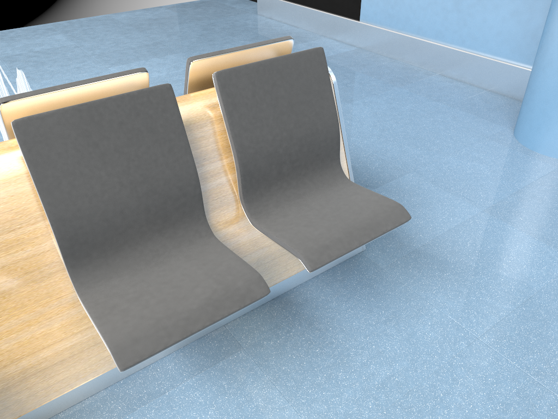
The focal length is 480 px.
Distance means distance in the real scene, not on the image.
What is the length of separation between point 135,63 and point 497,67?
316cm

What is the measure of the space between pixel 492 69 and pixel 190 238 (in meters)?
3.13

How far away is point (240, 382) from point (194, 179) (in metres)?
0.72

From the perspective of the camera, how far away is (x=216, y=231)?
1819 mm

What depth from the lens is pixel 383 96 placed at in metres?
3.81

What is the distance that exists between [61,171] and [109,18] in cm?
532

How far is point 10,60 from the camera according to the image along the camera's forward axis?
467cm

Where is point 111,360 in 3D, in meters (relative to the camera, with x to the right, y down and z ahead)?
(-0.58, 0.52, 1.67)

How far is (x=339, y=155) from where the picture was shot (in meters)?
2.04

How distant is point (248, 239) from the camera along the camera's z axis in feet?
6.25

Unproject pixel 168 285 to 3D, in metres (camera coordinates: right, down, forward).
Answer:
(-0.35, 0.24, 1.51)

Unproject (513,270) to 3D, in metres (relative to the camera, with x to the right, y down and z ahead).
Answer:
(1.03, 0.27, 2.14)

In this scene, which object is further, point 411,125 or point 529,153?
point 411,125

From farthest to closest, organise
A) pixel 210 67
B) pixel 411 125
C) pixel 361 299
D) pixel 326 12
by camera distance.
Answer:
pixel 326 12
pixel 411 125
pixel 361 299
pixel 210 67

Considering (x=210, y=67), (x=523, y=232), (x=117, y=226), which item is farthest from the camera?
(x=523, y=232)

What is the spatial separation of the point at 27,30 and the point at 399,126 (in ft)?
15.0

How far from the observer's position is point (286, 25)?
5617 mm

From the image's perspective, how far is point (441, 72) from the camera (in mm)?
4194

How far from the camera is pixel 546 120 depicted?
115 inches

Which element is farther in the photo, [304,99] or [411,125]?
[411,125]

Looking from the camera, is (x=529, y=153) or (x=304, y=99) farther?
(x=529, y=153)

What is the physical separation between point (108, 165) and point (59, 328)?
552mm

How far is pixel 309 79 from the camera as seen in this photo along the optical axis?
6.14 ft
